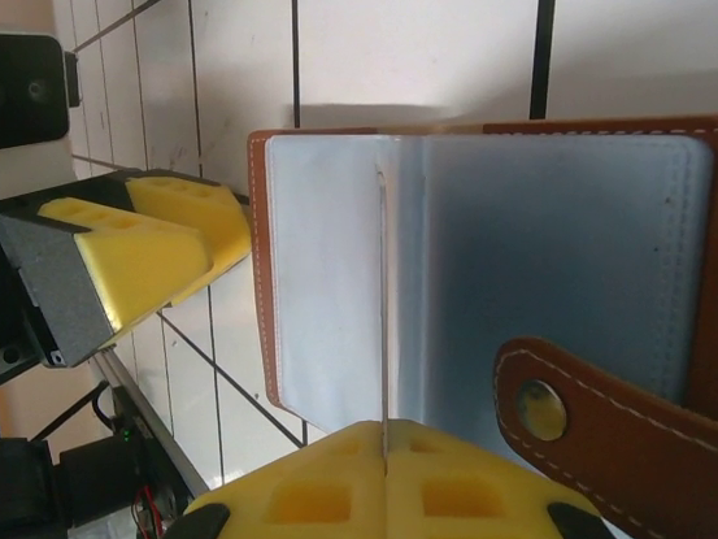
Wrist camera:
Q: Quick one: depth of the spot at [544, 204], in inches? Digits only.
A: 3.6
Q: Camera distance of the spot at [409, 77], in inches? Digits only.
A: 5.3
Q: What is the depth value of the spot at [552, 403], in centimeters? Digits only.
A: 8.5
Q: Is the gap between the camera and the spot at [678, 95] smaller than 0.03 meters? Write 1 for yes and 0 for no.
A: 0
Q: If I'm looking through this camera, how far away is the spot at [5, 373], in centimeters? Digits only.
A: 19.8
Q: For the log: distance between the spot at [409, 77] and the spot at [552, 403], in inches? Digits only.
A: 3.5
